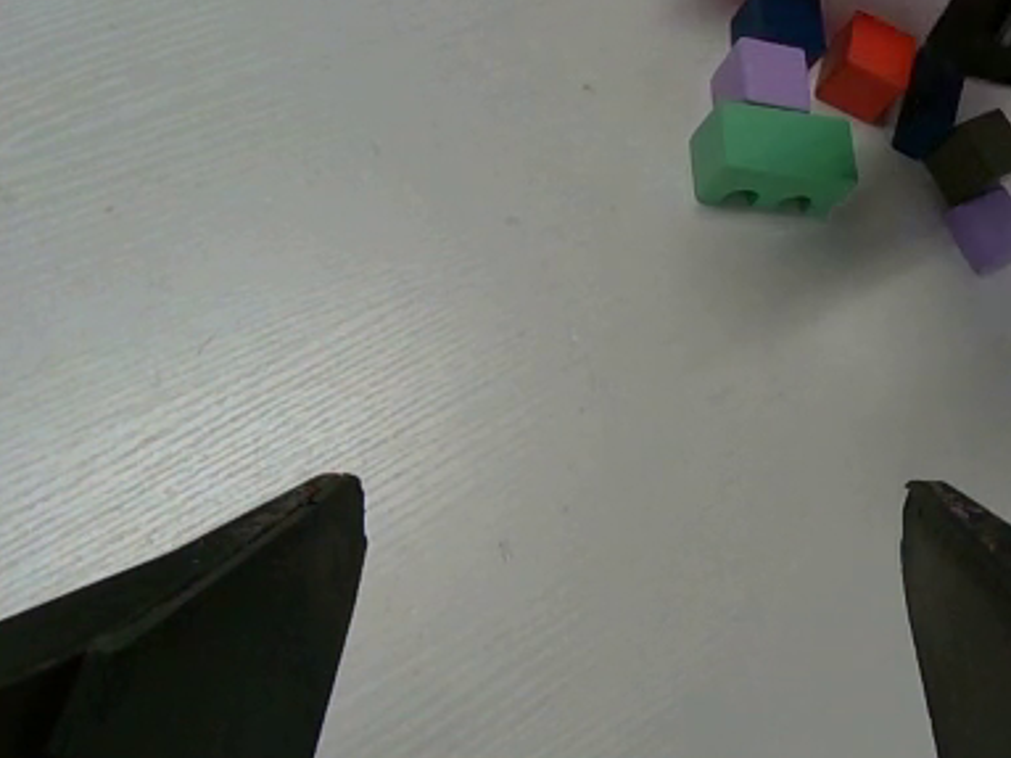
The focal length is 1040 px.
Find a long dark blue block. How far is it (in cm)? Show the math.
Location: (785, 17)
Edge pixels: (741, 7), (825, 33)
Size in pixels = sqrt((825 - 741)^2 + (33 - 7)^2) = 88 px
Real size ≈ 3.6 cm
Depth = focal length * real size / size in pixels = 1040 * 3.6 / 88 = 42.5 cm
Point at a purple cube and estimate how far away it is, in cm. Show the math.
Location: (764, 72)
Edge pixels: (720, 69), (809, 78)
Size in pixels = sqrt((809 - 720)^2 + (78 - 69)^2) = 89 px
Real size ≈ 3.6 cm
Depth = focal length * real size / size in pixels = 1040 * 3.6 / 89 = 42.1 cm
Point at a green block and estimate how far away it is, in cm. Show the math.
Location: (756, 157)
Edge pixels: (691, 151), (854, 166)
Size in pixels = sqrt((854 - 691)^2 + (166 - 151)^2) = 164 px
Real size ≈ 6.5 cm
Depth = focal length * real size / size in pixels = 1040 * 6.5 / 164 = 41.2 cm
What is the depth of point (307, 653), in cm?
12.8
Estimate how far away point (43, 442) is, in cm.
30.4
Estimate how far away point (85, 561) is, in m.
0.299
